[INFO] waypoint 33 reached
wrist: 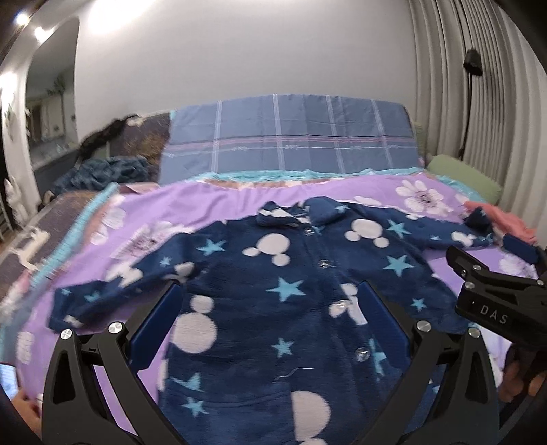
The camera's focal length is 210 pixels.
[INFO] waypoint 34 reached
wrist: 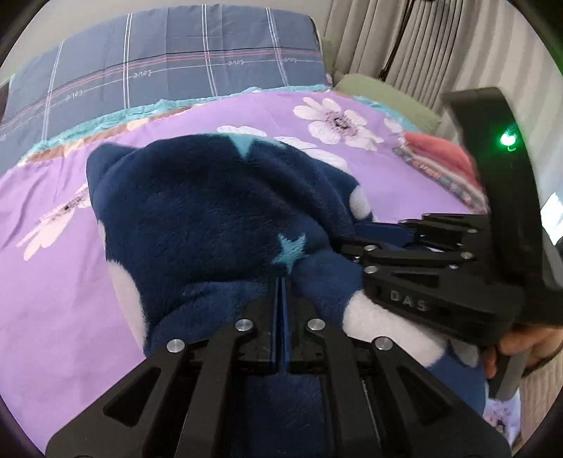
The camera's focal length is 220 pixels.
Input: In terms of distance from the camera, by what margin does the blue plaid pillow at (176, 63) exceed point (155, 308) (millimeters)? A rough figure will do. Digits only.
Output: 433
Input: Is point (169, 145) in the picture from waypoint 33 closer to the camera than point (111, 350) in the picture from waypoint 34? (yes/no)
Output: No.
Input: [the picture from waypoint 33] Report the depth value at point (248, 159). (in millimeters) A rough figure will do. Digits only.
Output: 949
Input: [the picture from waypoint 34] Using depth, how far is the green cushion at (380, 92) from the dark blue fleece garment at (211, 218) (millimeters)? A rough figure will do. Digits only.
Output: 1057
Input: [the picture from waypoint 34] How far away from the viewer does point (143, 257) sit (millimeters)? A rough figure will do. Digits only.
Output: 93
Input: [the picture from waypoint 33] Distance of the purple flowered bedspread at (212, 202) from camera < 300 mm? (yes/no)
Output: No.
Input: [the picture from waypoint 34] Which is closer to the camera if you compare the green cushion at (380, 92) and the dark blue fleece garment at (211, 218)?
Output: dark blue fleece garment
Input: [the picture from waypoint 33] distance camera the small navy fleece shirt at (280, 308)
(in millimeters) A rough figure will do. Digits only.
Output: 266
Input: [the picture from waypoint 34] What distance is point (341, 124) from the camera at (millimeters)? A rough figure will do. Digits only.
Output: 497
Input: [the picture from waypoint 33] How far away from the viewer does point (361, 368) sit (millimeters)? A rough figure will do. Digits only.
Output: 176
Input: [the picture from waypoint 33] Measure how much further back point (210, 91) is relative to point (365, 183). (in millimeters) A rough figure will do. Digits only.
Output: 354
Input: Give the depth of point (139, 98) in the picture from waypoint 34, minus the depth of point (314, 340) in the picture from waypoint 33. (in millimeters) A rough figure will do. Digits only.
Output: 264
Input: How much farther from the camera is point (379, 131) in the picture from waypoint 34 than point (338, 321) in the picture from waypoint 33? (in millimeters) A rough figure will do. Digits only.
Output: 300
